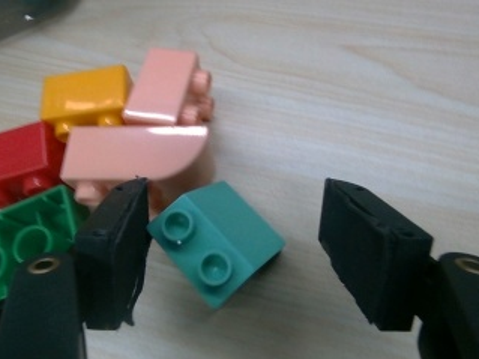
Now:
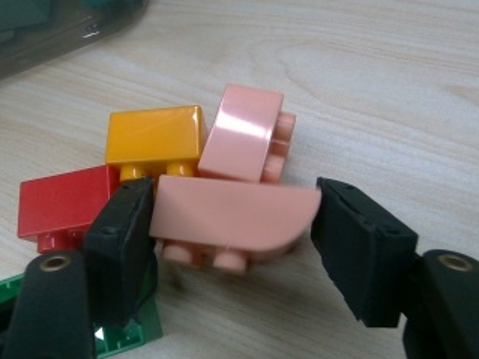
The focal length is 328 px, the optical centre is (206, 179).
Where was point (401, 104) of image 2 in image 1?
[308, 62]
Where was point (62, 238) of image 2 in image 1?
[4, 191]
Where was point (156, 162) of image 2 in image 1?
[86, 116]
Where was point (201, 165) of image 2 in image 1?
[126, 115]
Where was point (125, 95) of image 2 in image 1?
[64, 73]
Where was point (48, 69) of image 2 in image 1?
out of view
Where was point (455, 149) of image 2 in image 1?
[353, 95]
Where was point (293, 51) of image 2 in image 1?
[215, 26]
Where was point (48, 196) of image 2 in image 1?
out of view
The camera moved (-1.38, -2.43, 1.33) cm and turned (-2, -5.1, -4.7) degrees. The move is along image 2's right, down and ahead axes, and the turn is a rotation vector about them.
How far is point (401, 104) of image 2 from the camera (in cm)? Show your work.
Same point in image 1: (308, 62)
Lens distortion: small
Corrected for the turn = (308, 62) rotated by (2, 5.1, 4.7) degrees = (353, 55)
Parallax in y = 55 − 104 = -49 px
Pixels from centre = 55 − 179 = -124 px
Depth = (focal length × move down − pixels from centre × move ahead) ÷ parallax = (328 × (-2.43) − (-124) × 1.33) ÷ (-49) = (-797.04 − (-164.92)) ÷ (-49) = -632.12 ÷ (-49) = 12.9 cm
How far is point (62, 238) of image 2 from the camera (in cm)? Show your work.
Same point in image 1: (4, 191)
Lens distortion: small
Corrected for the turn = (4, 191) rotated by (2, 5.1, 4.7) degrees = (42, 165)
Parallax in y = 165 − 238 = -73 px
Pixels from centre = 165 − 179 = -14 px
Depth = (focal length × move down − pixels from centre × move ahead) ÷ parallax = (328 × (-2.43) − (-14) × 1.33) ÷ (-73) = (-797.04 − (-18.62)) ÷ (-73) = -778.42 ÷ (-73) = 10.7 cm
